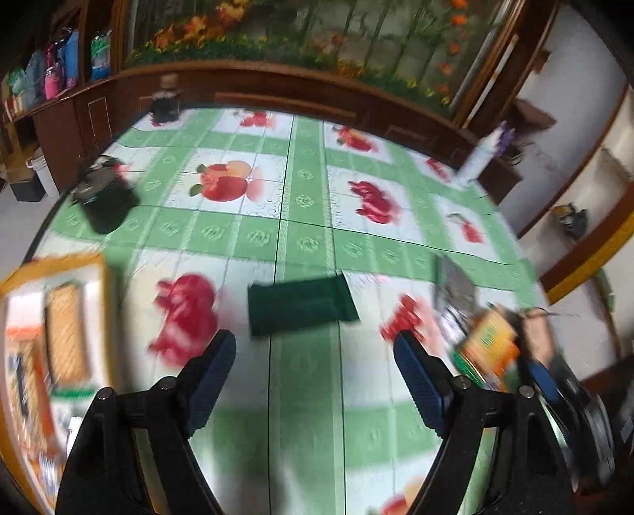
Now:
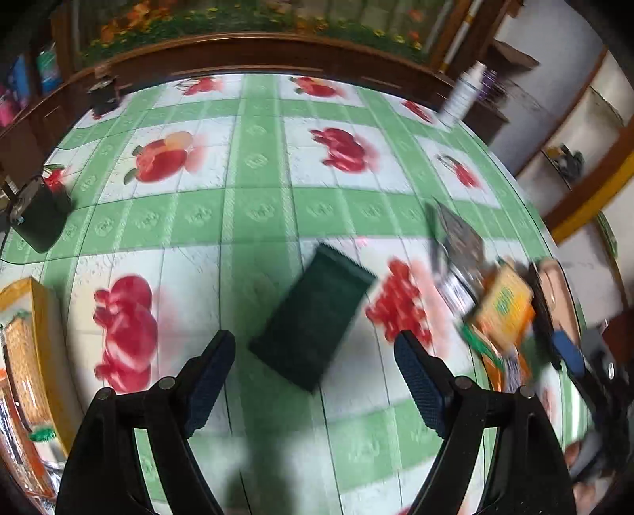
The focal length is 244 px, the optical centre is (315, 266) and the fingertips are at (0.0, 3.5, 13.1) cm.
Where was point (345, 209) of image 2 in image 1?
[372, 252]
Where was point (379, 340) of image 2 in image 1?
[388, 353]
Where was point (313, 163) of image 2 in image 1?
[349, 211]
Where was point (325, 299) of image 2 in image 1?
[351, 317]
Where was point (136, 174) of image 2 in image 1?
[201, 190]
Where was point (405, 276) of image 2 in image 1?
[411, 309]
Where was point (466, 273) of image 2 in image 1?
[460, 311]
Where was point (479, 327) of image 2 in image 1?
[466, 354]
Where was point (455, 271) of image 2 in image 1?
[450, 309]
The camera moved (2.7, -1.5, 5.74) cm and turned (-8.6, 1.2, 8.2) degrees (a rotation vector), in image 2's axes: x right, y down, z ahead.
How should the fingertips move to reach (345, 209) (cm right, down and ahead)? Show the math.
Match in image 1: (372, 252)
Lens distortion: small
With the camera's turn undone = (372, 252) rotated by (8.6, -1.2, -8.2) degrees = (363, 207)
Disparity in x = 363 - 345 = 18 px
Pixels from centre = 363 - 315 = 48 px
Depth = (focal length * move right - pixels from centre * move ahead) / disparity = (244 * 2.7 - 48 * 5.74) / 18 = (658.8 - 275.52) / 18 = 383.28 / 18 = 21.3 cm
Right of the camera = (x - centre x) * depth / focal length = (345 - 315) * 21.3 / 244 = 2.6 cm
Down from the camera = (y - centre y) * depth / focal length = (209 - 266) * 21.3 / 244 = -5.0 cm
From the fingertips = (right, down, depth) - fingertips = (2.6, -5.0, 21.3) - (0.0, 3.5, 13.1) = (2.6, -8.5, 8.2) cm
Between the fingers? no
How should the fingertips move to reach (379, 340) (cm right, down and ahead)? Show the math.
Match in image 1: (388, 353)
Lens distortion: too large to triangulate
Depth ~ 17.0 cm
Right of the camera ~ 4.8 cm
Down from the camera ~ 5.5 cm
From the fingertips = (right, down, depth) - fingertips = (4.8, 5.5, 17.0) - (0.0, 3.5, 13.1) = (4.8, 2.0, 3.9) cm
Between the fingers? no
